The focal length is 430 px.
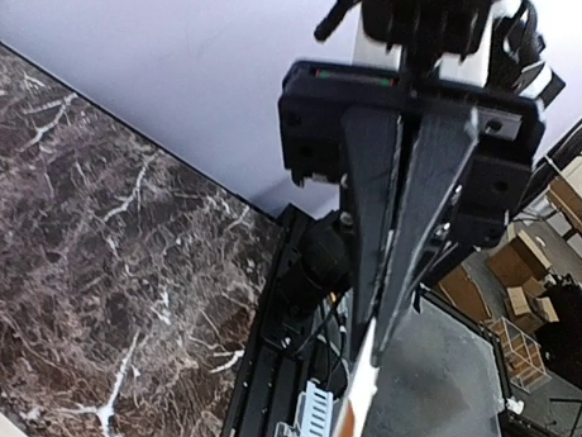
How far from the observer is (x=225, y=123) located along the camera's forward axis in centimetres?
69.6

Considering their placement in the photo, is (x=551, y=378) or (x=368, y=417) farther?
(x=551, y=378)

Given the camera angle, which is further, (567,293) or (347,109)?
(567,293)

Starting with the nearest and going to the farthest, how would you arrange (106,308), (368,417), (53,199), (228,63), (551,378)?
(106,308)
(53,199)
(368,417)
(228,63)
(551,378)

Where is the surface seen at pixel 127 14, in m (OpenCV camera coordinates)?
(-0.268, -0.332, 0.623)

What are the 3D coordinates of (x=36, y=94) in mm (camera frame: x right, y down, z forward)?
(-392, -194, 573)

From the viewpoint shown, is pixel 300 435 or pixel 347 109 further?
pixel 300 435

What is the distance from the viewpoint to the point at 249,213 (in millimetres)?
685

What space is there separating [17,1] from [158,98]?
1.169ft

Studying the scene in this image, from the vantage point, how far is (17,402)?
11.69 inches

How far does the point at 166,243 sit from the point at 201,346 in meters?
0.146

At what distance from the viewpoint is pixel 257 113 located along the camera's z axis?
26.77 inches

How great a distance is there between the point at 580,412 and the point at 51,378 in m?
3.611

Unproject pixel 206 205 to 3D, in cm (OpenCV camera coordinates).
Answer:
(-12.4, -1.9, 63.4)

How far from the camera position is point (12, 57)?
59.5cm

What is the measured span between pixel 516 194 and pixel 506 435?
696mm

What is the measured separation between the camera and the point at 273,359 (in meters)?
0.504

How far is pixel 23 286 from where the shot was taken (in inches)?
14.75

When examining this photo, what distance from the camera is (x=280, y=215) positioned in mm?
748

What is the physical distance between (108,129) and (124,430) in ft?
1.472

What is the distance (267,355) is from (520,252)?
3.328m

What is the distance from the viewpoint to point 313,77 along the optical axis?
15.8 centimetres

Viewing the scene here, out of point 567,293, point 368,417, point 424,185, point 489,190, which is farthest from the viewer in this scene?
point 567,293
